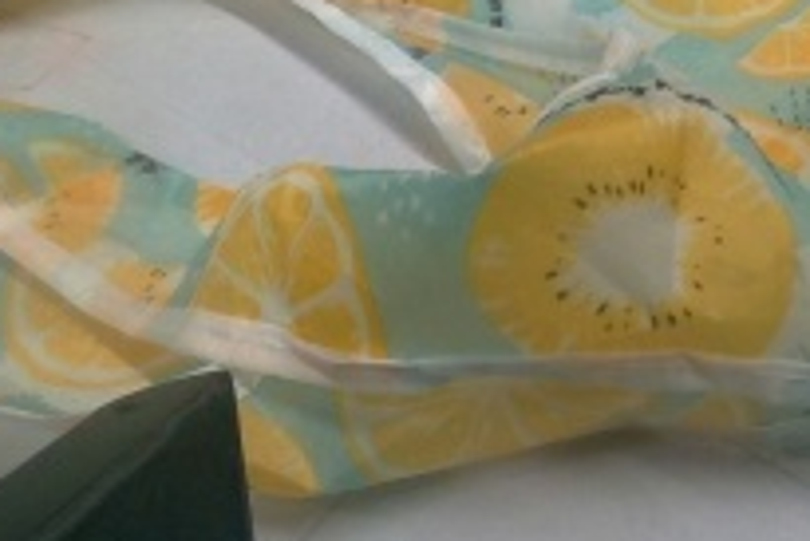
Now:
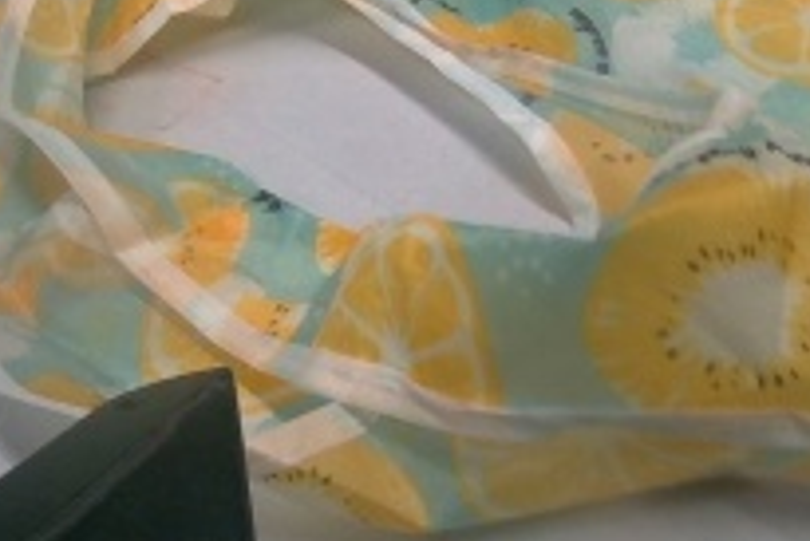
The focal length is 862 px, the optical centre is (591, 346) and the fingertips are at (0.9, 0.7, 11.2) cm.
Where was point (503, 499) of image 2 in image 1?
[396, 458]
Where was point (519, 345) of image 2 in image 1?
[403, 291]
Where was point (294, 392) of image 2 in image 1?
[172, 359]
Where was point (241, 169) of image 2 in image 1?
[112, 130]
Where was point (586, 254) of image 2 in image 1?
[468, 191]
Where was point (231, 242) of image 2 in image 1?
[101, 207]
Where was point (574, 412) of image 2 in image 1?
[464, 360]
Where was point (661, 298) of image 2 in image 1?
[549, 236]
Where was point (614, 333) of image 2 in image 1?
[501, 274]
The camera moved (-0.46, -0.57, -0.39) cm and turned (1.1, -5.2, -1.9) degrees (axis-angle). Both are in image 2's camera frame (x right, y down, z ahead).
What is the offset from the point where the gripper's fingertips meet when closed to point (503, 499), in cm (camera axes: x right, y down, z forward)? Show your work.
Same point in image 1: (396, 458)
Lens distortion: small
Without the rotation = (396, 458) rotated by (-1.1, 5.2, 1.9) degrees = (473, 468)
Shift in y = 468 - 499 = -31 px
Pixels from centre = 468 - 346 = 122 px
Depth = (focal length × move down - pixels from centre × move ahead) / shift = (862 × (-0.57) - 122 × (-0.39)) / (-31) = (-491.34 - (-47.58)) / (-31) = -443.76 / (-31) = 14.3 cm
Right of the camera = (x - centre x) × depth / focal length = (503 - 591) × 14.3 / 862 = -1.5 cm
Down from the camera = (y - centre y) × depth / focal length = (499 - 346) × 14.3 / 862 = 2.5 cm
Offset = (right, down, depth) - fingertips = (-1.5, 2.5, 14.3) - (0.9, 0.7, 11.2) = (-2.4, 1.8, 3.1) cm
Is that point where the fingertips would close? no
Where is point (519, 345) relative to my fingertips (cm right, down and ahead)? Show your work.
Same point in image 1: (403, 291)
Lens distortion: small
Without the rotation = (403, 291) rotated by (-1.1, 5.2, 1.9) degrees = (485, 304)
Shift in y = 304 - 345 = -41 px
Pixels from centre = 304 - 346 = -42 px
Depth = (focal length × move down - pixels from centre × move ahead) / shift = (862 × (-0.57) - (-42) × (-0.39)) / (-41) = (-491.34 - 16.38) / (-41) = -507.72 / (-41) = 12.4 cm
Right of the camera = (x - centre x) × depth / focal length = (519 - 591) × 12.4 / 862 = -1.0 cm
Down from the camera = (y - centre y) × depth / focal length = (345 - 346) × 12.4 / 862 = 0.0 cm
Offset = (right, down, depth) - fingertips = (-1.0, 0.0, 12.4) - (0.9, 0.7, 11.2) = (-1.9, -0.7, 1.2) cm
Is that point where the fingertips would close? maybe
